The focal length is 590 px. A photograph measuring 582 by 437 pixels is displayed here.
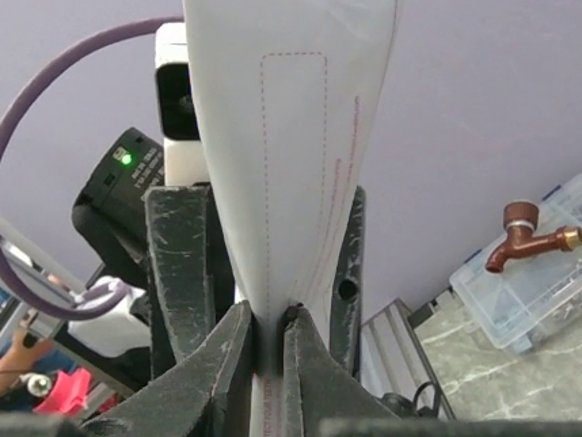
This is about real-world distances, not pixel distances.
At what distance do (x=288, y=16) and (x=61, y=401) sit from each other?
140.0cm

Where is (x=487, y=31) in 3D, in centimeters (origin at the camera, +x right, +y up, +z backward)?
(22.4, 21.2, -67.8)

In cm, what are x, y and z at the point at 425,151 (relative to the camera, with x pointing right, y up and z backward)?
(16.6, 8.3, -73.4)

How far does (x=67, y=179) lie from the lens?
706 mm

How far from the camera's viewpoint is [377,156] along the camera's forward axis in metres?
0.730

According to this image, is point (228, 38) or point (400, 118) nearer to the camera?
point (228, 38)

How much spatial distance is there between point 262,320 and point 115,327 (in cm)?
39.0

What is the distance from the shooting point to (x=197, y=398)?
0.086m

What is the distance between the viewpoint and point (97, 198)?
296 mm

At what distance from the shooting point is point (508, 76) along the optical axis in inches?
27.69

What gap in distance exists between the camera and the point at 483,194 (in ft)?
2.519

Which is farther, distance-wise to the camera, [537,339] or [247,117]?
[537,339]

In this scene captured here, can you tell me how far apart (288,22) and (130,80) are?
1.898 feet

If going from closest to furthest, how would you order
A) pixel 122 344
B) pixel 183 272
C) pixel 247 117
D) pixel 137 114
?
pixel 247 117, pixel 183 272, pixel 122 344, pixel 137 114

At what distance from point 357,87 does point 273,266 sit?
4.5 cm

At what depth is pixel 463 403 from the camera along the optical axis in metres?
0.635

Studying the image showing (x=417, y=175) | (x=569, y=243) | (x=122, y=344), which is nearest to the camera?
(x=122, y=344)

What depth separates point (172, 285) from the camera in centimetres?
20.8

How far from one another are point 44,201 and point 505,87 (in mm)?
572

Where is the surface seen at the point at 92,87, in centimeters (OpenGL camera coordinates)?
(-22.1, 14.6, -66.3)

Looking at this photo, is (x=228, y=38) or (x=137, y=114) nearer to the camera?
(x=228, y=38)

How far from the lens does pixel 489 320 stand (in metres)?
0.648

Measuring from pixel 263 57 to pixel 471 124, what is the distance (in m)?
0.645
